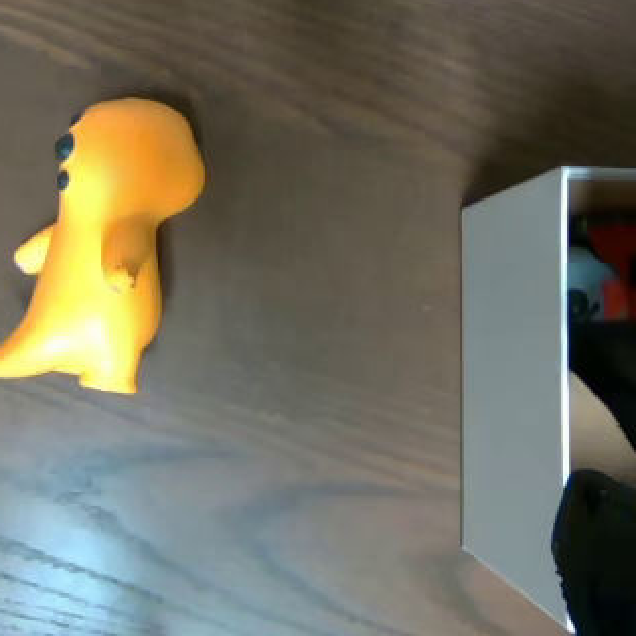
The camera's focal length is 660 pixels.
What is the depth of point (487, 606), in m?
0.35
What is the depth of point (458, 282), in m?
0.37
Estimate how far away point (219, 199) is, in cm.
35.7
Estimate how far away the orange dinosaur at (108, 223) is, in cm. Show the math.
True size ≈ 13.1 cm
Edge pixels: (54, 370), (154, 101)
Size in pixels = √((154 - 54)² + (370 - 101)²) = 287 px
Depth = focal length × true size / size in pixels = 660 × 13.1 / 287 = 30.1 cm
